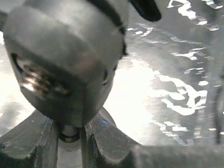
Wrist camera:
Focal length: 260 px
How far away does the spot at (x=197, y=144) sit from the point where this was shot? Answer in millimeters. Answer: Approx. 331 millimeters.
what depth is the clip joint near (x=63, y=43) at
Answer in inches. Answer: Approx. 2.2 inches.
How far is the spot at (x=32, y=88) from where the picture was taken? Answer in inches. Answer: Approx. 2.7 inches.
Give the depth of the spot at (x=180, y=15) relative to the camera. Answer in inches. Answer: Approx. 14.7 inches.
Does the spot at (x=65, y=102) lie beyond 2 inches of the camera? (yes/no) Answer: Yes.
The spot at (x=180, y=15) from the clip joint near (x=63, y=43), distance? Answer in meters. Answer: Approx. 0.349 meters.
